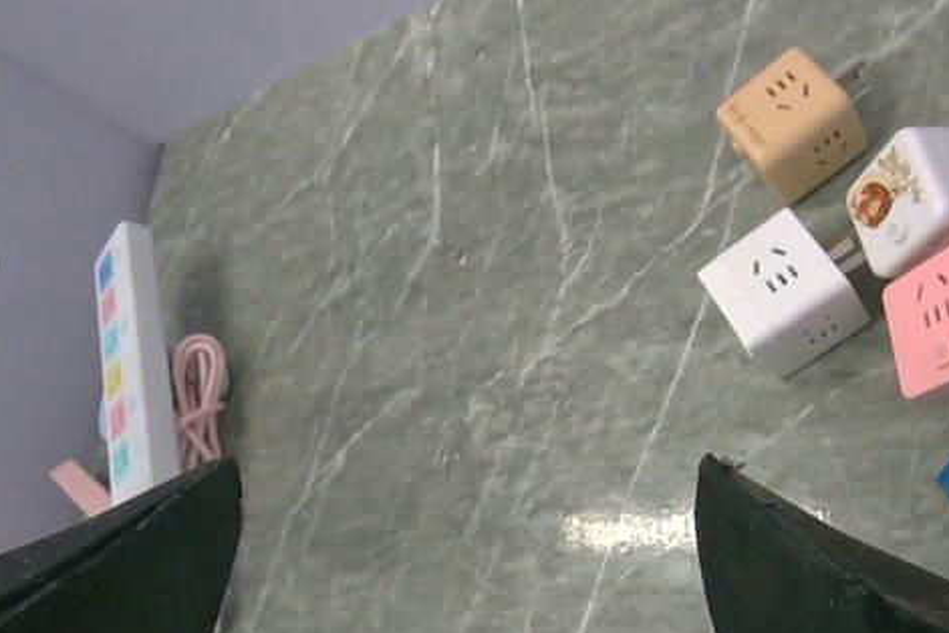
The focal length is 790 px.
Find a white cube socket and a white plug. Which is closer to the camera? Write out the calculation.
White cube socket: at (939, 184), depth ≈ 35.8 cm
White plug: at (782, 293), depth ≈ 40.2 cm
Depths: 35.8 < 40.2
Closer: white cube socket
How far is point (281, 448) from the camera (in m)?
0.691
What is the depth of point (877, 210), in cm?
39.0
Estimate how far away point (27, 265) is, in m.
0.884
